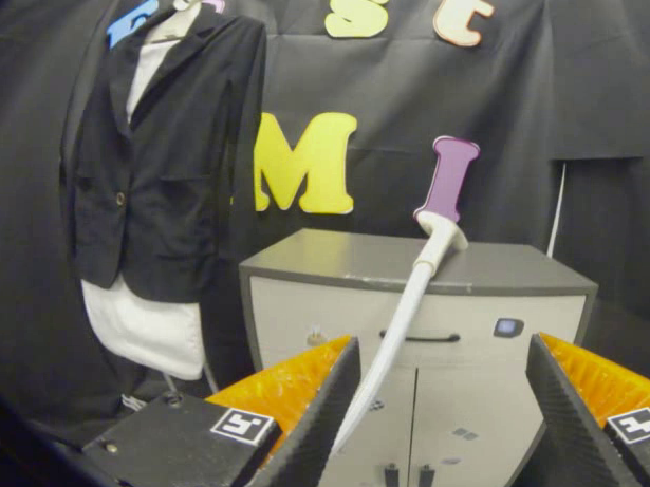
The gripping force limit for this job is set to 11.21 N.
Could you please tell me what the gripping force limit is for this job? 11.21 N
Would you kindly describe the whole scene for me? A dark buttoned jacket over a white garment hangs on the left in front of black fabric decorated with colourful letters. A grey-topped cabinet with pale doors stands beside it, and a long, slim white object is in front of the cabinet. Two gripper fingers with orange inner parts reach in from the bottom of the view.
In this picture, how far from the camera is the black jacket at <169, 161> in mm? About 548 mm.
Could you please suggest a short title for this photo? Hanging jacket beside a cabinet
how far away is the slim white steamer wand at <405, 319> from the black jacket at <169, 161>
Give it in mm. About 486 mm.
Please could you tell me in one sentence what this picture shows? A gripper's view of a dark jacket hanging against a black fabric backdrop with colourful letters, next to a cabinet and a slim white wand-like object.
